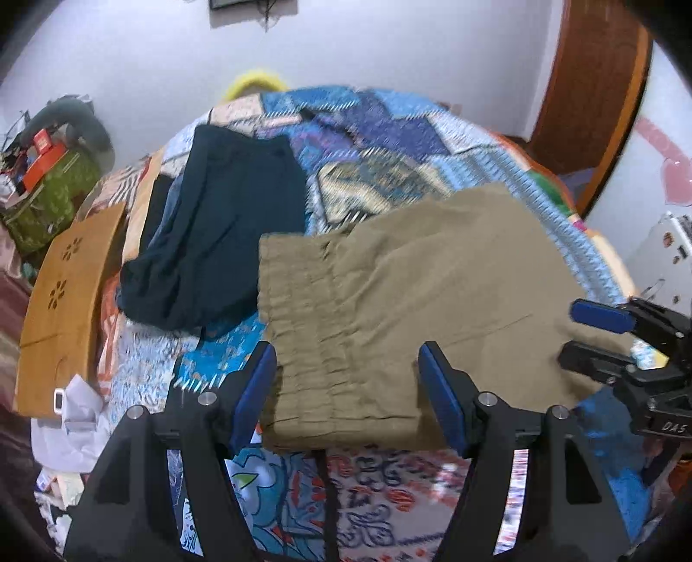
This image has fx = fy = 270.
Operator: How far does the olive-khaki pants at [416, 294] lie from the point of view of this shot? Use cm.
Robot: 17.1
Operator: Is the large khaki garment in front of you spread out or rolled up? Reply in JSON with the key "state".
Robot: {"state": "spread out"}
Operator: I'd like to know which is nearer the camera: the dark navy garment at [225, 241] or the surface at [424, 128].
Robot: dark navy garment at [225, 241]
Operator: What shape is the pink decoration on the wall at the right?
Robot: It is heart-shaped.
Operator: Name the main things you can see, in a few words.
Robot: khaki garment, dark navy garment, patchwork cloth, wooden board, robot grippers, door
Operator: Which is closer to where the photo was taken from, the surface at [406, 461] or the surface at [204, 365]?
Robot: surface at [406, 461]
